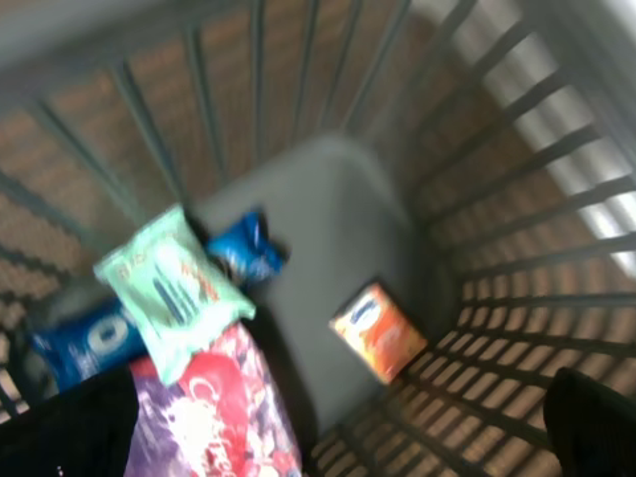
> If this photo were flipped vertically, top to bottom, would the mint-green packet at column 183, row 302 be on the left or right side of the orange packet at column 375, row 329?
Left.
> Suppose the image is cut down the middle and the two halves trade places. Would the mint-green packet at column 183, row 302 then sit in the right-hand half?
Yes.
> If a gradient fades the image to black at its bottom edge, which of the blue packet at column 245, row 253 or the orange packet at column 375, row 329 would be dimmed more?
The orange packet.
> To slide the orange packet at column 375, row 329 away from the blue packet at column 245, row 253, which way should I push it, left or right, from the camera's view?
Right.
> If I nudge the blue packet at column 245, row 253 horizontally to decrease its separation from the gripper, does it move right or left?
Right.
